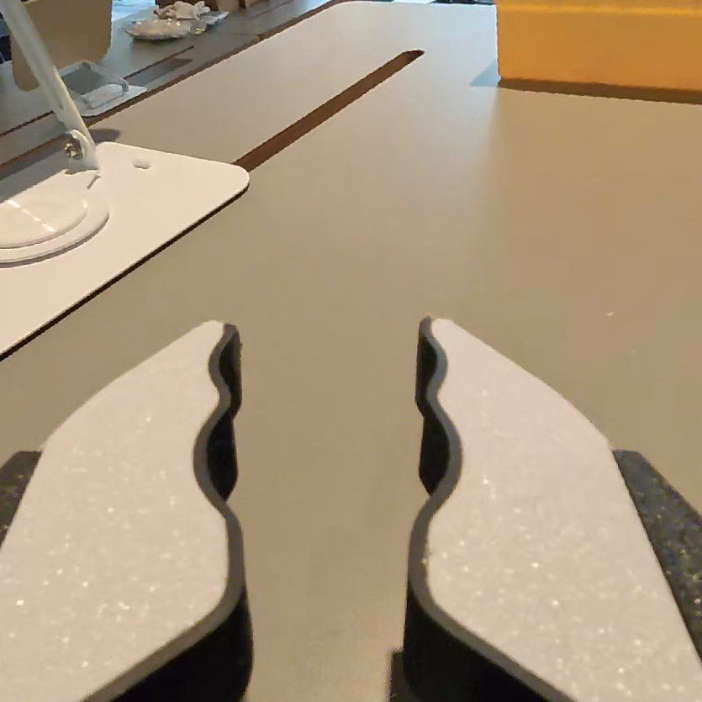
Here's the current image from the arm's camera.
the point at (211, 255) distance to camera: 0.36 m
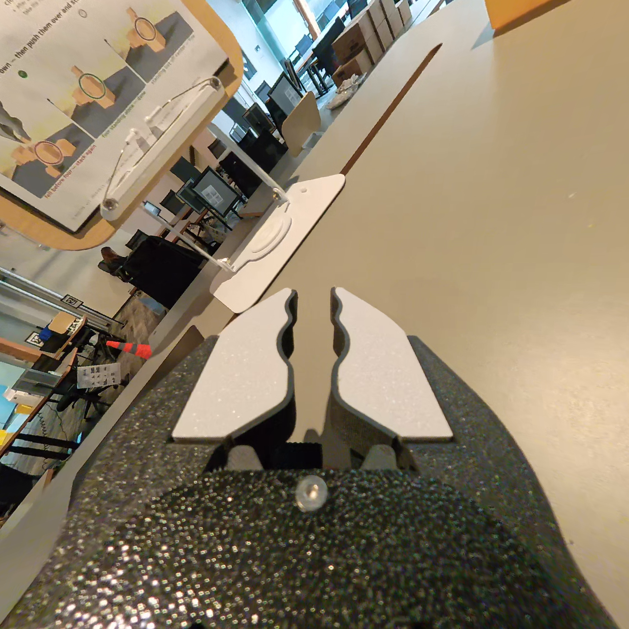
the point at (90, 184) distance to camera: 0.29 m
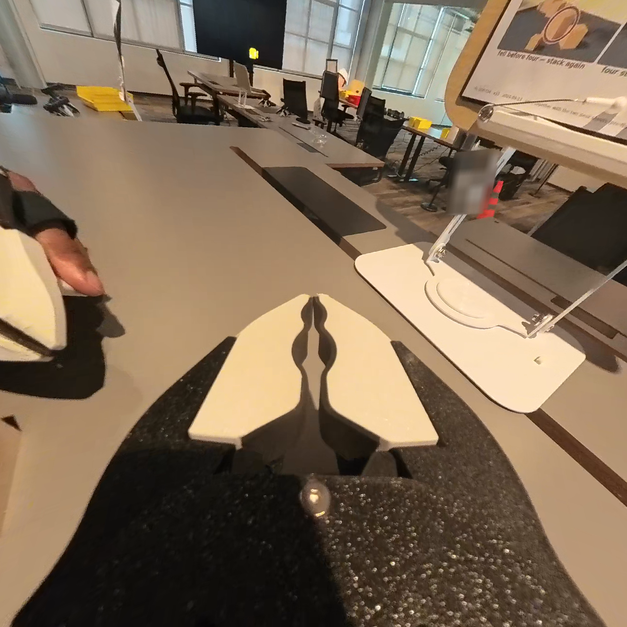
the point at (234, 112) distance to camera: 3.19 m
